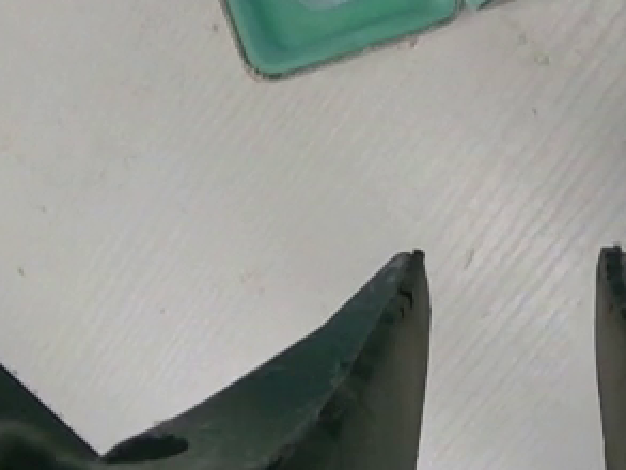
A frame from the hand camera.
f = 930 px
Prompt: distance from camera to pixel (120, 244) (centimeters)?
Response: 36.4 cm

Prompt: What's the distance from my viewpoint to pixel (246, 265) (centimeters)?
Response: 34.1 cm

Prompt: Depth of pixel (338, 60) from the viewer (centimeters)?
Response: 26.9 cm

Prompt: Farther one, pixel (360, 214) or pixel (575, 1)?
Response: Pixel (360, 214)

